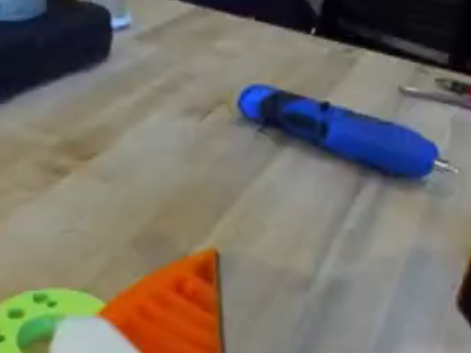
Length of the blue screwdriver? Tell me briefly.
Along its longest axis, the blue screwdriver measures 227 mm.
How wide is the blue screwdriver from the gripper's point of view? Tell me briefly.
Measured across, the blue screwdriver comes to 46 mm.
